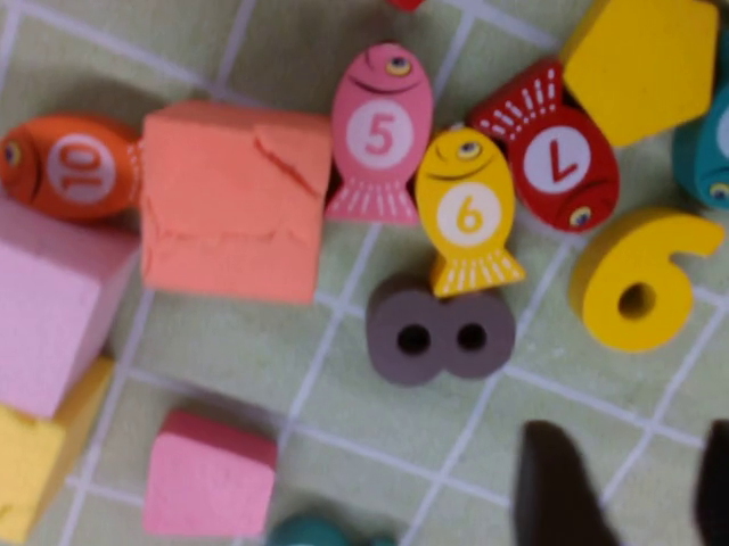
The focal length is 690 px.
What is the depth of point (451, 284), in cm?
17.3
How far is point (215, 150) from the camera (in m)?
0.139
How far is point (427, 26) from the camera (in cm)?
16.3
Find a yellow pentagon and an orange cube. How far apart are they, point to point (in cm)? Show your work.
Yellow pentagon: pixel (644, 63), depth ≈ 15.8 cm
Orange cube: pixel (229, 199), depth ≈ 14.1 cm
Offset in the image plane ≈ 9.7 cm
Depth offset = 15.8 - 14.1 = 1.7 cm
Straight-line distance = sqrt(offset in the image plane^2 + depth offset^2) = sqrt(9.7^2 + 1.7^2) = 9.8 cm
